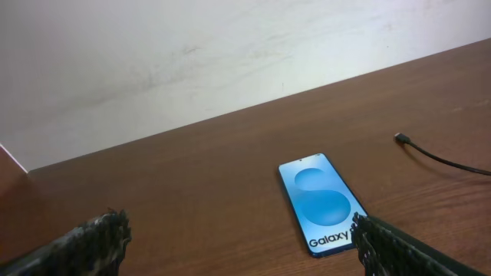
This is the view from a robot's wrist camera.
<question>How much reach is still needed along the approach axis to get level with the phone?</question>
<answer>~0.163 m</answer>
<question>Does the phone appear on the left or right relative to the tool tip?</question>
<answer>right</answer>
